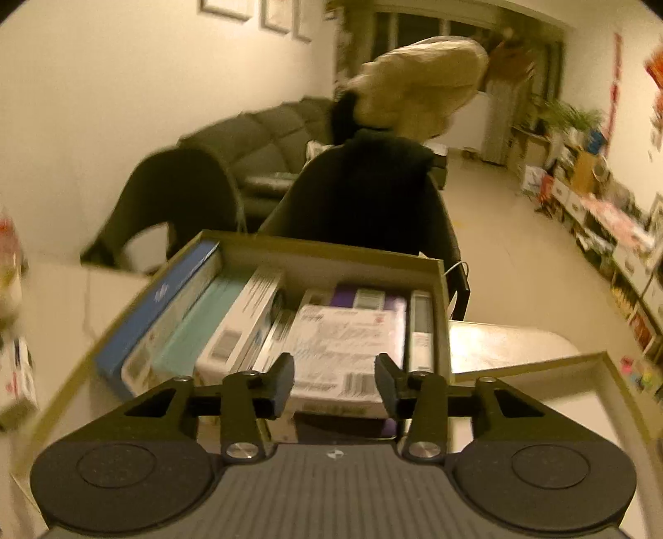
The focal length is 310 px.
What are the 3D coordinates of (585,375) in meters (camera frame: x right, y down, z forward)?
(0.293, 0.104, 0.263)

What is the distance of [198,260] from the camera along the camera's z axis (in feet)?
0.860

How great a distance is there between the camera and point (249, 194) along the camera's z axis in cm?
112.6

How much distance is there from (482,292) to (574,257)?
124.6 cm

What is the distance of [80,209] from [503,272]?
2.193 m

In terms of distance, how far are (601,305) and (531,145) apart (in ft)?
8.597

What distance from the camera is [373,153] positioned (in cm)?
71.2

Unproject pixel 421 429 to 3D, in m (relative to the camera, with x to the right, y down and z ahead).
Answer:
(0.020, 0.033, 0.065)

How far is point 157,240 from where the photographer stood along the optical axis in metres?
1.114

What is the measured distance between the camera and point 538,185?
3.005 m

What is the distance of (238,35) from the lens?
50.43 inches

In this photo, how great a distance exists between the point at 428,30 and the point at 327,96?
81.27 inches

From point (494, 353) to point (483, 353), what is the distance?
0.014 metres

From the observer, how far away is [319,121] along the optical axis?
240.2 cm

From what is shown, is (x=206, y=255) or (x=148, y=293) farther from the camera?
(x=206, y=255)

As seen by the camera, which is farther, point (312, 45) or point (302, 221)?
point (312, 45)

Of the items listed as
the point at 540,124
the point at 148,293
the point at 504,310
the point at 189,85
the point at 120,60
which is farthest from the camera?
the point at 540,124

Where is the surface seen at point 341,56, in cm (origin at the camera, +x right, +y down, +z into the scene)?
(9.4, -299.4, 326.2)

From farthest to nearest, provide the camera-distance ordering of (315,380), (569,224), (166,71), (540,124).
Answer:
1. (540,124)
2. (569,224)
3. (166,71)
4. (315,380)

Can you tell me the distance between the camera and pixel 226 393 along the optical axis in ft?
0.269

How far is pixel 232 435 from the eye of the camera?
0.061m

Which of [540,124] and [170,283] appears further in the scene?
[540,124]

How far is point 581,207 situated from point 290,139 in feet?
8.453
